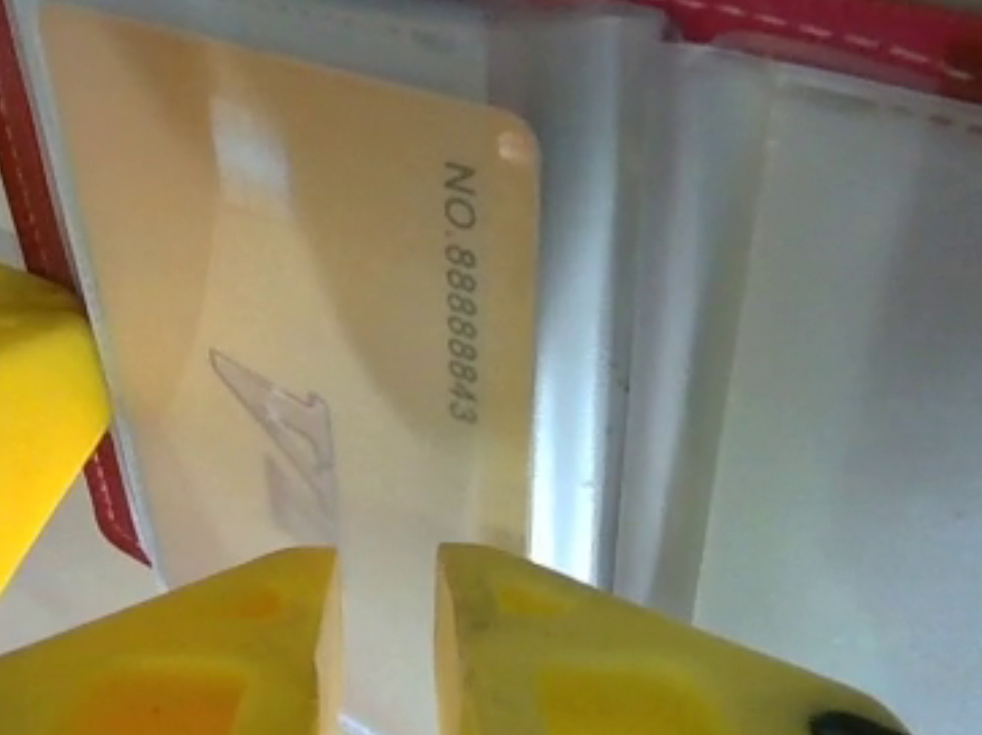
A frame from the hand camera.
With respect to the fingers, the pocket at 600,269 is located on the right.
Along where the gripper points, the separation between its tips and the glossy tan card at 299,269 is 1.4 cm.
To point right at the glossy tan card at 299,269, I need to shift 0.8 cm left and 2.5 cm up.
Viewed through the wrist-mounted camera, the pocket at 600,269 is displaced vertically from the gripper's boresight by 3.3 cm up.
